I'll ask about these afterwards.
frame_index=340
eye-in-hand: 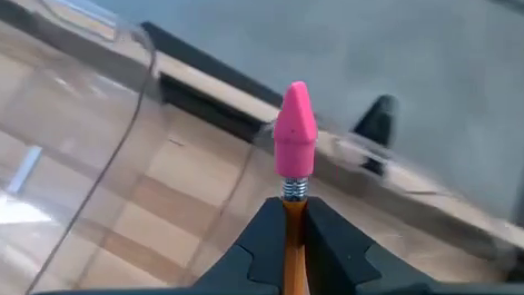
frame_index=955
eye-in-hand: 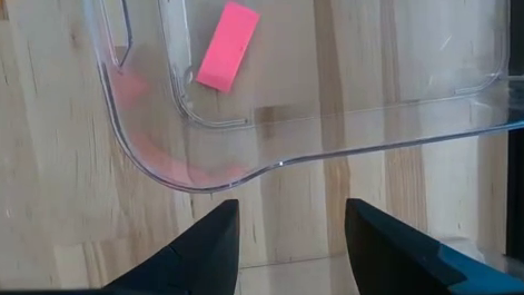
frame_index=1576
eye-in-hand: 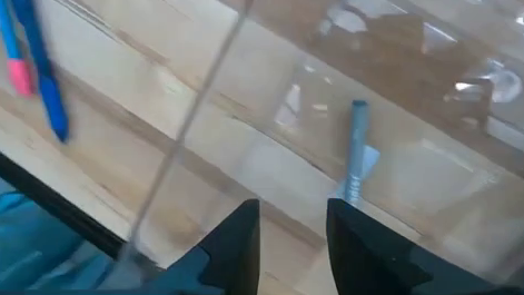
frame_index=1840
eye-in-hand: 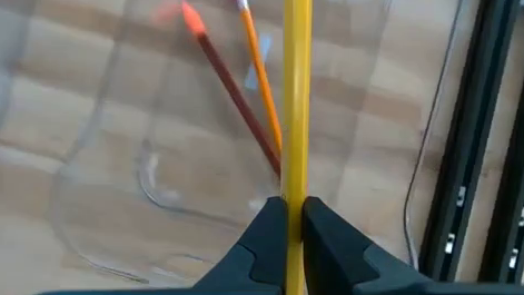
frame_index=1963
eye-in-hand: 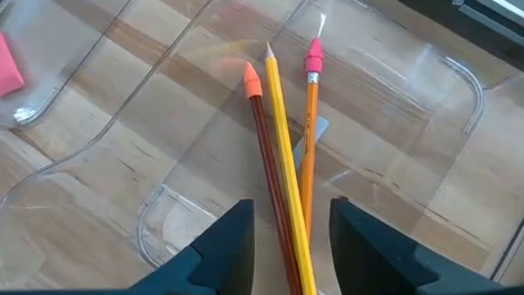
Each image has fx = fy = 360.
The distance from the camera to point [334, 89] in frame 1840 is one foot.
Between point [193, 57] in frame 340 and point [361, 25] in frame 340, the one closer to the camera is point [193, 57] in frame 340.
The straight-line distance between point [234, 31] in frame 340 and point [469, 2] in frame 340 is three feet.
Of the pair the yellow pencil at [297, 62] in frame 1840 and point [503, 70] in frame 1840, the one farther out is point [503, 70] in frame 1840.
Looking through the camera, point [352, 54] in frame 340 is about four feet away.
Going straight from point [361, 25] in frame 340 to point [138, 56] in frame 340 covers four feet.
